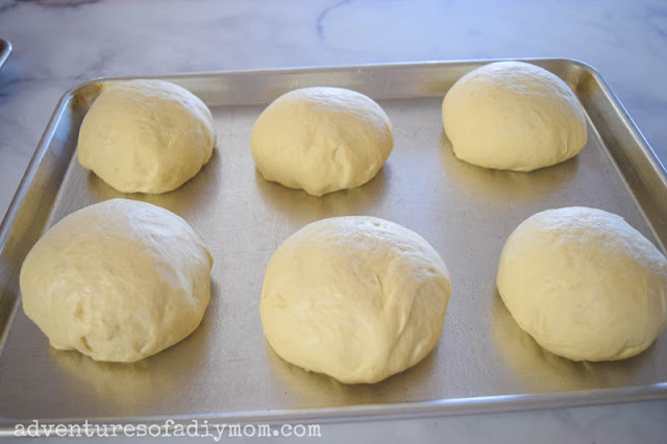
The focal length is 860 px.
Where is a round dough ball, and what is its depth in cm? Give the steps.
Position in the image: (117, 280)
Endpoints: (21, 291), (208, 270)
Size in the image = √((208 − 21)² + (291 − 270)²) = 188 px
Real size ≈ 11.0 cm
Depth = focal length × real size / size in the image = 860 × 11.0 / 188 = 50.3 cm
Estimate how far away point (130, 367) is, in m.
0.51
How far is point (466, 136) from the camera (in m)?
0.62
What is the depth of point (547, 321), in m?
0.50
